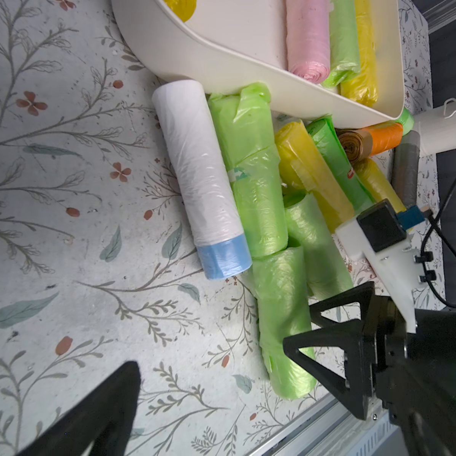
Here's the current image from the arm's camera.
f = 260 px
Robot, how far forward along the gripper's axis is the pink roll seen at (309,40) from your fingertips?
roughly 28 centimeters

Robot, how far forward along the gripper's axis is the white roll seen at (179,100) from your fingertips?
roughly 15 centimeters

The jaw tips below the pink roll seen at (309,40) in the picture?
yes

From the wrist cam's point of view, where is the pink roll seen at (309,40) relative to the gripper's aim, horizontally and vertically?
right by 5 centimeters, up by 13 centimeters

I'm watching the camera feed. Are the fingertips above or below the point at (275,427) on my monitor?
above

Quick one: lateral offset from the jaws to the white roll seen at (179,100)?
left by 6 centimeters

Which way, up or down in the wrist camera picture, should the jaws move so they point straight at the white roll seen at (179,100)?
up

